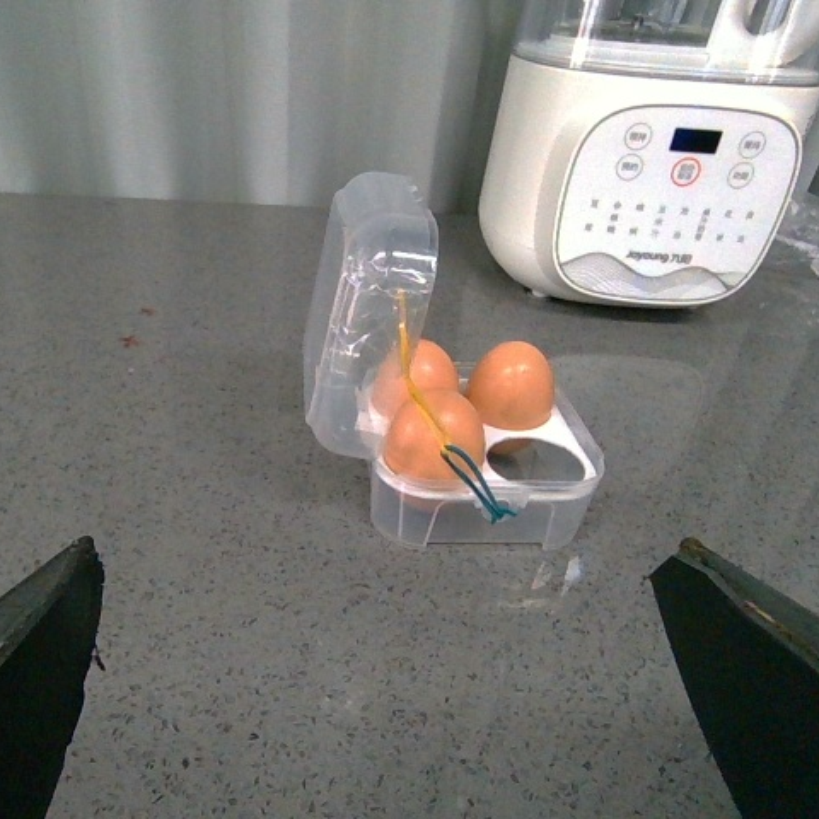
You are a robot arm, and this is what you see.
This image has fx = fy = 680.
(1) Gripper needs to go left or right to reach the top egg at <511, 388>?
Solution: Right
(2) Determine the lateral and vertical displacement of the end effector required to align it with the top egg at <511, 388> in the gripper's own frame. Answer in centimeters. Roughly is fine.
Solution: Right: 8cm and down: 7cm
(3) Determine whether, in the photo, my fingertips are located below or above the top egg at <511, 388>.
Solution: Below
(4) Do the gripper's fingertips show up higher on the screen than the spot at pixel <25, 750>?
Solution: Yes
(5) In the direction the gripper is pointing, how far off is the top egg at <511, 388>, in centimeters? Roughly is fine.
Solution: 20cm
